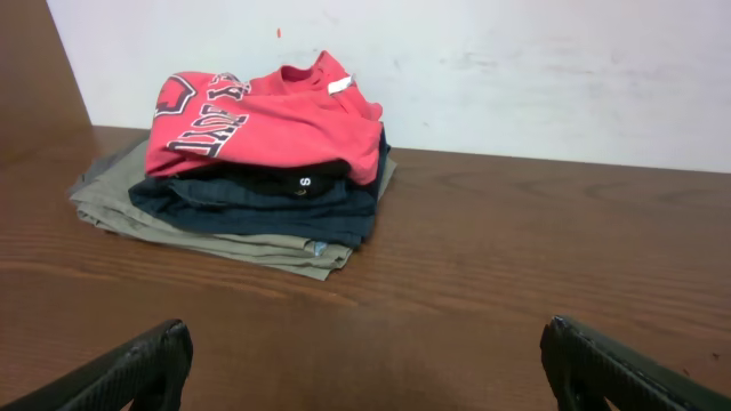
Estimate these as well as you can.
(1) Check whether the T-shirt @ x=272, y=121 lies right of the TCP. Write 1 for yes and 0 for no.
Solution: 0
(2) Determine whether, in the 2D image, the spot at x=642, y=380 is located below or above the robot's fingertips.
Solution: The spot at x=642, y=380 appears below the robot's fingertips in the 2D image.
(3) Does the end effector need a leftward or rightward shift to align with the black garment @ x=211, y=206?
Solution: For the black garment @ x=211, y=206, it's left.
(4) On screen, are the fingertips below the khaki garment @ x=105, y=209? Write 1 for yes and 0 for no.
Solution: 1.
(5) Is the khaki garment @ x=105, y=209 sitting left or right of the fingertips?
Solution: Left.
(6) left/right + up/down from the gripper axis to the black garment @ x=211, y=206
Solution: To center the black garment @ x=211, y=206 on the tool axis, the gripper moves 0.147 m to the left and 0.081 m down.
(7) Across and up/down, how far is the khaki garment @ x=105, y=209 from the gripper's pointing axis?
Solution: Move 0.268 m to the left and 0.096 m down.
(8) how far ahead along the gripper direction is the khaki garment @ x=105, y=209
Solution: About 0.264 m.
